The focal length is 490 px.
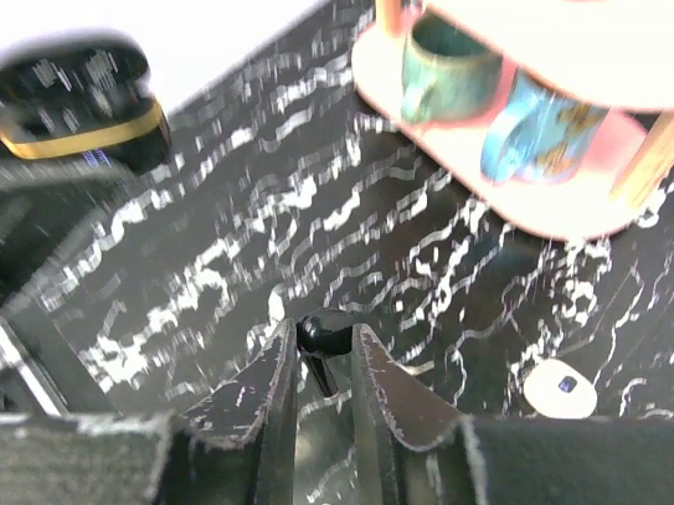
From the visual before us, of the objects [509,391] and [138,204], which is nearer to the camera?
[509,391]

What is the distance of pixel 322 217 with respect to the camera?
53.5 cm

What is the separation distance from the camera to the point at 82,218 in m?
0.18

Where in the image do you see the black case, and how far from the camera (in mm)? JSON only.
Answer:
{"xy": [76, 93], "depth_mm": 172}

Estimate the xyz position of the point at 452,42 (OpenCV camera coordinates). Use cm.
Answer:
(12.5, -22.7, 53.5)

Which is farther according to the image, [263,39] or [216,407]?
[263,39]

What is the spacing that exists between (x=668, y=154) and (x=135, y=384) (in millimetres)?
511

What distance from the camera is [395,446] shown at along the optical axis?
0.06 m

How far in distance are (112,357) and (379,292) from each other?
0.899 feet

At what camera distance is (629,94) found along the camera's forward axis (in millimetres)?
326

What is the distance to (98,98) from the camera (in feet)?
0.56

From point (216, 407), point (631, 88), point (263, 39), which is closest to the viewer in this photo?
point (216, 407)

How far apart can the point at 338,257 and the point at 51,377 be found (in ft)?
1.02

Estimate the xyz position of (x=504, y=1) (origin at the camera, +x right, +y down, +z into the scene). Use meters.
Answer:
(0.130, -0.194, 0.383)

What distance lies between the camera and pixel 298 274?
50.2cm

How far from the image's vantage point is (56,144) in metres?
0.17

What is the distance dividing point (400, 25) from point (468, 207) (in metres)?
0.27

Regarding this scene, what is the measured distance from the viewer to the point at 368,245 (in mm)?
511
